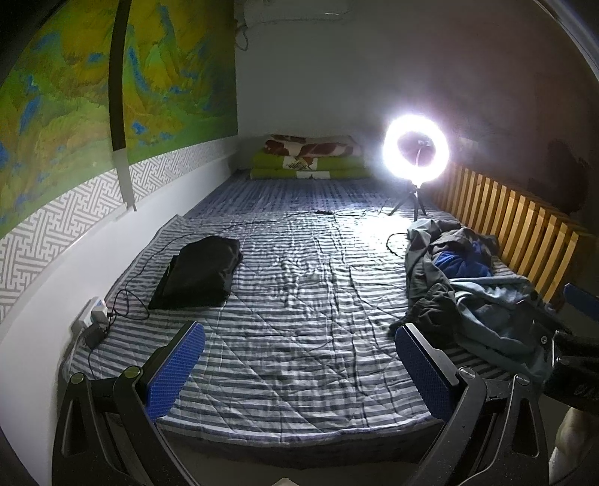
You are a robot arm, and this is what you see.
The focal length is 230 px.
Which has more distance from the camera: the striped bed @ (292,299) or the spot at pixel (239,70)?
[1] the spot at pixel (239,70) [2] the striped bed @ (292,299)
1

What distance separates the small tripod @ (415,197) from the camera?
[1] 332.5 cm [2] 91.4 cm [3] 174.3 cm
2

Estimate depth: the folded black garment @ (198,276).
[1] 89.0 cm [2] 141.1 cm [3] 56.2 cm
3

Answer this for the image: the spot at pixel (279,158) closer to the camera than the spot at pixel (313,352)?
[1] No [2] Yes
1

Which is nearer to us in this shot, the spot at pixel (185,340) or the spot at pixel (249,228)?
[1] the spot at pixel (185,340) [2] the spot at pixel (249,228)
1

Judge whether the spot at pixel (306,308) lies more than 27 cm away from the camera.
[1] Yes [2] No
1

